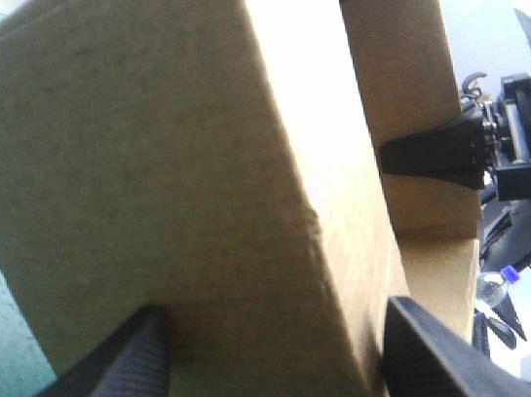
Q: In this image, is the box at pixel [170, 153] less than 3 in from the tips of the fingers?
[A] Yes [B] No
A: A
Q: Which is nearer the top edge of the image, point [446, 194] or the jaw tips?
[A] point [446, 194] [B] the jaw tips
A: A
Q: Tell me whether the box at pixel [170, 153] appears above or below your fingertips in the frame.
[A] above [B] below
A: A
